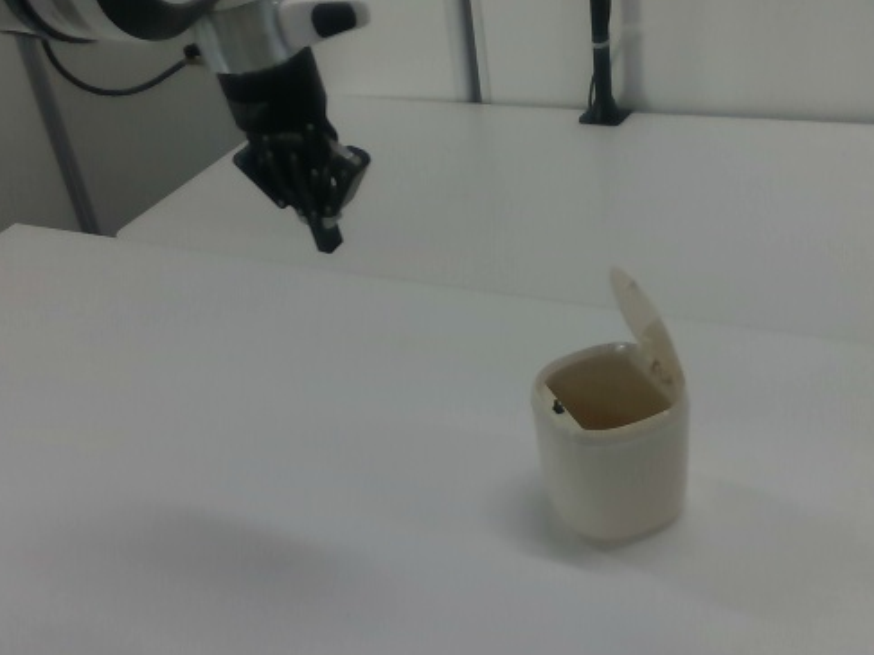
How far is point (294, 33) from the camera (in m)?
0.79
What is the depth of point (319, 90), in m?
0.84
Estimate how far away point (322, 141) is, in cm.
84.5
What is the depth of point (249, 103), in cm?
81.9
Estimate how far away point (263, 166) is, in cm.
90.8
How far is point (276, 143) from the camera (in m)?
0.87
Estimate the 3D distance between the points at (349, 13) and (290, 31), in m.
0.05
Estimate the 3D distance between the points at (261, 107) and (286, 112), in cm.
1.9
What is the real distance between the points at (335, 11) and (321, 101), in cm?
7.4
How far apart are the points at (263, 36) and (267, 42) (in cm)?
0.5
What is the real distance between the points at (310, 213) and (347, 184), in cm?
6.7
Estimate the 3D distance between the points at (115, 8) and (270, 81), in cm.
14.8
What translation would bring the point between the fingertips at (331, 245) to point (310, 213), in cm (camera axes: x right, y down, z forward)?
-1.5, -2.5, -2.5
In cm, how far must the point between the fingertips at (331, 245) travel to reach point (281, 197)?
6.1
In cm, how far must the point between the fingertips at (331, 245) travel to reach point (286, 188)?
7.1
